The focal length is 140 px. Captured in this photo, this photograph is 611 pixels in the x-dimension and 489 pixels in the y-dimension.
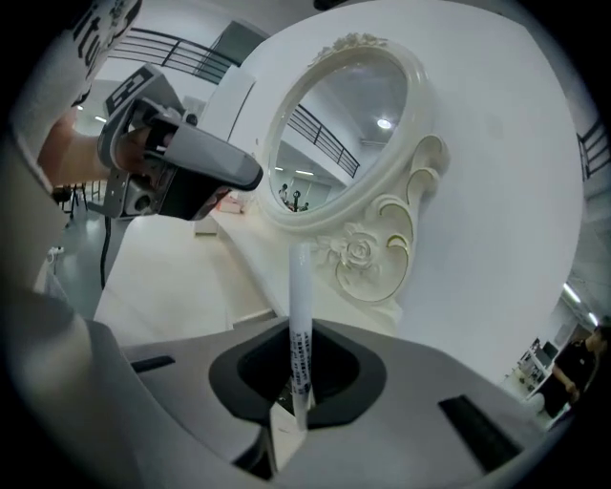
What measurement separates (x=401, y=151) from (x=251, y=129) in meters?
0.813

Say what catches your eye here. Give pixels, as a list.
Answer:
- slim white makeup pen (298,326)

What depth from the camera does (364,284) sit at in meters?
0.223

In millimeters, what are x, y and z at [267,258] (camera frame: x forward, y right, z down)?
(295, -80, 31)

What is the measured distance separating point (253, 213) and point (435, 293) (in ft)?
1.753

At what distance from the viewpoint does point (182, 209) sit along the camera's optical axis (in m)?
0.116

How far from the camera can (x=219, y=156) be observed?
0.277ft

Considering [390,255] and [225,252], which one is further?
[225,252]

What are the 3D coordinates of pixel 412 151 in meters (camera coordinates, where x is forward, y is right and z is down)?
(0.166, 0.163, -0.141)

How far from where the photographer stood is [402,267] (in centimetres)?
18.2

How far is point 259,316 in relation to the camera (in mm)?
174

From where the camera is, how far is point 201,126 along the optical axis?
2.308 feet

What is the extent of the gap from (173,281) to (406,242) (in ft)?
1.353

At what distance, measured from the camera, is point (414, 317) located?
192 mm

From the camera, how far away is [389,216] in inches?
7.84

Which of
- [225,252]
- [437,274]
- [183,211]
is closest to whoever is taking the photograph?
[183,211]

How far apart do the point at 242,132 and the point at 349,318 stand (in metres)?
1.070

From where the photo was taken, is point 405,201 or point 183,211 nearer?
point 183,211
